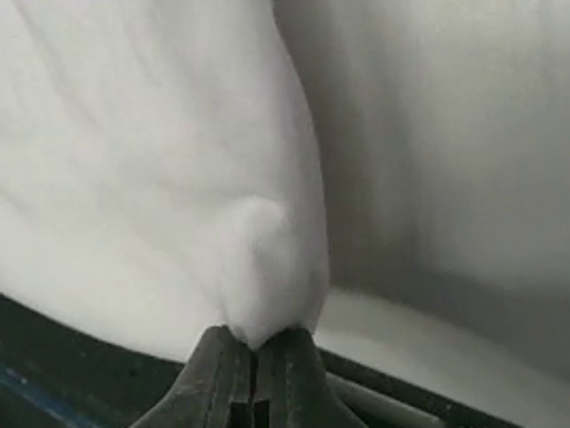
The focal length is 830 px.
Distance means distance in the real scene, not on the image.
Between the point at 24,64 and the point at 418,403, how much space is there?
0.349 ft

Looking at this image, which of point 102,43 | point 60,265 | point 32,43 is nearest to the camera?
point 102,43

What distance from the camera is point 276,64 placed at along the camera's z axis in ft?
0.419

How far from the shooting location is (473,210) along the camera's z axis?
129 mm

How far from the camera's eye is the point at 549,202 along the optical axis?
11.8 centimetres

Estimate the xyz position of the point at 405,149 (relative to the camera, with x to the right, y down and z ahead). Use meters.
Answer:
(0.019, -0.010, 0.131)

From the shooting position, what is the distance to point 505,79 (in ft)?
0.371

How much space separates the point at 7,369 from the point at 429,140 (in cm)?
26.1

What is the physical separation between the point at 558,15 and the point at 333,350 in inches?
3.67

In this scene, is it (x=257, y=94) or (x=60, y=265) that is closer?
(x=257, y=94)

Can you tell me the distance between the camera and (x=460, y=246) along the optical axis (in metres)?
0.134

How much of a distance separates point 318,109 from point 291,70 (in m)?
0.013

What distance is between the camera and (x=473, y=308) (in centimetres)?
14.1

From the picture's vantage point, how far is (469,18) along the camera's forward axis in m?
0.112

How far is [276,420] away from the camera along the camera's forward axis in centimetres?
9.4

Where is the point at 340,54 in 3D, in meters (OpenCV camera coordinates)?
(0.009, -0.025, 0.131)

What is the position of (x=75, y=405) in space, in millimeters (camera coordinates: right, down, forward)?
(-77, 71, 306)

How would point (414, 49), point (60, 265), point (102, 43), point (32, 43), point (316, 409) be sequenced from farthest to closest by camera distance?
point (60, 265) → point (32, 43) → point (102, 43) → point (414, 49) → point (316, 409)

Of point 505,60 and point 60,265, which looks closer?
point 505,60

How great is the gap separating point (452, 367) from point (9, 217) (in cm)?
12.0

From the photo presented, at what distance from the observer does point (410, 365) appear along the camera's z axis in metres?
0.159

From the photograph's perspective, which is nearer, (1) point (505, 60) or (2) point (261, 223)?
(1) point (505, 60)

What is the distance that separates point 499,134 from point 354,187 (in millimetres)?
33
